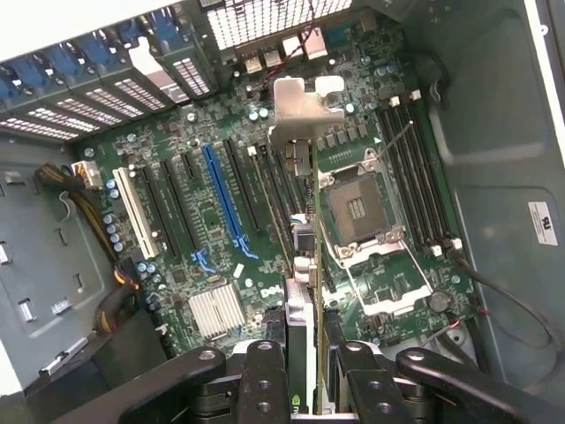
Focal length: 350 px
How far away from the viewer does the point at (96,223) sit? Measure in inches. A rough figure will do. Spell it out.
Twelve inches
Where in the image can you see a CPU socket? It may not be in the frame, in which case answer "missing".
(357,207)
